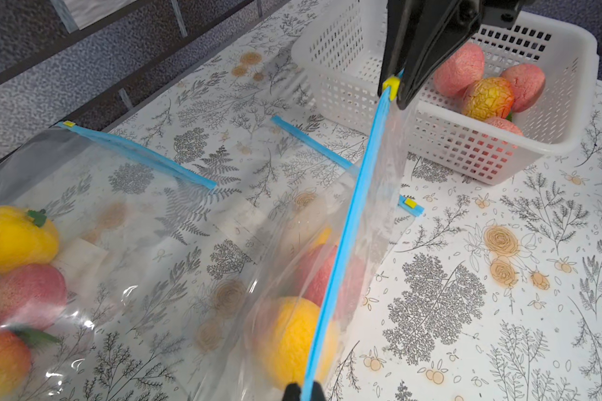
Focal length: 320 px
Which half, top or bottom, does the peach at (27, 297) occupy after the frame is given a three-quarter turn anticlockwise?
Top.
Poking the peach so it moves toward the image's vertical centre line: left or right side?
Left.
